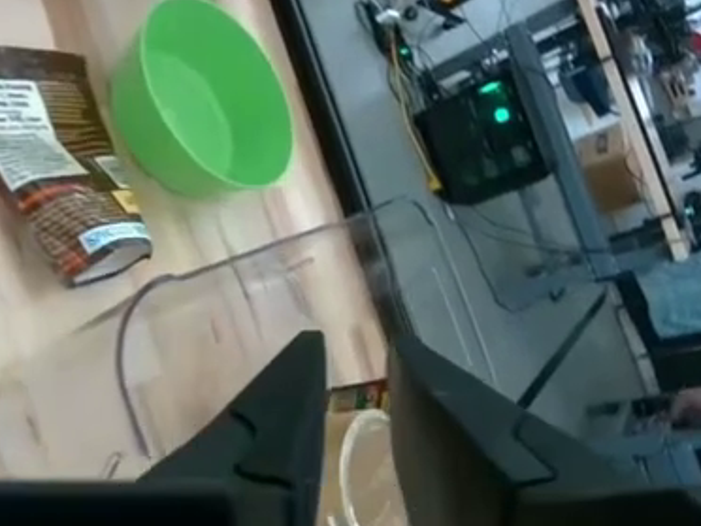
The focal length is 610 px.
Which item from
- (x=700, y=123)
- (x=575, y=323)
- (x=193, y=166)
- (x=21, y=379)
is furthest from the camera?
(x=575, y=323)

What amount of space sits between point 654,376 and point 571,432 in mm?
2040

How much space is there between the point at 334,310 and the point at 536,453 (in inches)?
15.53

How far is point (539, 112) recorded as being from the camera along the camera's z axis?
2.819 metres

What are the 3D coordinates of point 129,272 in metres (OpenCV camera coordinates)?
(-0.116, 0.005, 0.313)

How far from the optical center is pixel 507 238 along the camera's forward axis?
347.6cm

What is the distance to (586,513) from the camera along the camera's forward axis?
1.87 inches

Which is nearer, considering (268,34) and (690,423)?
(268,34)

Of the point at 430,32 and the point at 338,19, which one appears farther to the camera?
the point at 430,32

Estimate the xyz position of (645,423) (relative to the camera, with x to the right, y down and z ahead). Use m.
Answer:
(1.666, 0.909, 3.616)

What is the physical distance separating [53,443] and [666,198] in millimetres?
2974

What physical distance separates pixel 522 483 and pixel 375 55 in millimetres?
3025

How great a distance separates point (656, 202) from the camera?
9.212ft

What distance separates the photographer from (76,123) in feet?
1.010

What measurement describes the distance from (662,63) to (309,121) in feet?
10.394

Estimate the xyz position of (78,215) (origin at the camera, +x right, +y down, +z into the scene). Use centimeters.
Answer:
(-12.2, -2.1, 26.4)

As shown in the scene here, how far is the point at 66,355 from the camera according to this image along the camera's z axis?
25.6cm

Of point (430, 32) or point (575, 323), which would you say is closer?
point (430, 32)

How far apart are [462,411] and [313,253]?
38.7 cm

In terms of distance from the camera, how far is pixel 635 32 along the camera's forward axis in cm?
301.4

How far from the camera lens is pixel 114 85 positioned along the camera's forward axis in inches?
12.92

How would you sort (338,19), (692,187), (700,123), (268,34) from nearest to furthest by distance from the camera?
(268,34) → (338,19) → (692,187) → (700,123)

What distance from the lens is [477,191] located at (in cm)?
299.3
